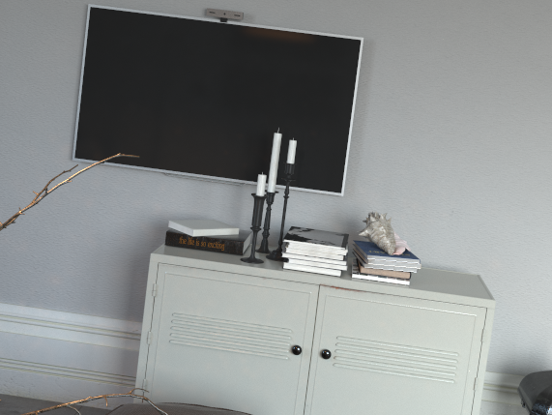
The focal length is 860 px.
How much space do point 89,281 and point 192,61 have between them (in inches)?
38.2

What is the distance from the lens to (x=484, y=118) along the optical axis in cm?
322

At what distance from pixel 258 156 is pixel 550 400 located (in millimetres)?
1355

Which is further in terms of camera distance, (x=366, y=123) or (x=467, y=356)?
(x=366, y=123)

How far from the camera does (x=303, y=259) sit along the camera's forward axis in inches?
114

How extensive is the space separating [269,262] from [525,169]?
106 centimetres

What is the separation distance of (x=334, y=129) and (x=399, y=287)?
0.73m

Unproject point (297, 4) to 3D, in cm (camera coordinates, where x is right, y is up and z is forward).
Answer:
(8, 77, 323)

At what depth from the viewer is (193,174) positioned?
3325mm

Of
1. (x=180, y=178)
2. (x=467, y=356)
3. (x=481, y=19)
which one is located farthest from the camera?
(x=180, y=178)

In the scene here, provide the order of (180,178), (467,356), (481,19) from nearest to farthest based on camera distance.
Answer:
(467,356) → (481,19) → (180,178)

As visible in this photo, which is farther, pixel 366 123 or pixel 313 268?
pixel 366 123

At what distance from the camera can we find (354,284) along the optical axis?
2834 millimetres

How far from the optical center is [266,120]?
10.7 feet

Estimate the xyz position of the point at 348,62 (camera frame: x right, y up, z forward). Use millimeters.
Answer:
(274, 548, 3206)

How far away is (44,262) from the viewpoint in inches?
137

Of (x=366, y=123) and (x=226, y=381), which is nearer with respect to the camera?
(x=226, y=381)

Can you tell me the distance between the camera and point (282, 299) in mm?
2867

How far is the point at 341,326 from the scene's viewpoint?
9.38 ft

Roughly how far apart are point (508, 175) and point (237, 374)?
4.15 feet

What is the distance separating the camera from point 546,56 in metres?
3.16

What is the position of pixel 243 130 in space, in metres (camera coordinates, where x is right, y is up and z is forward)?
(-0.13, 0.30, 3.28)

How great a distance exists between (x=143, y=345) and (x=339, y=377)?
665 mm
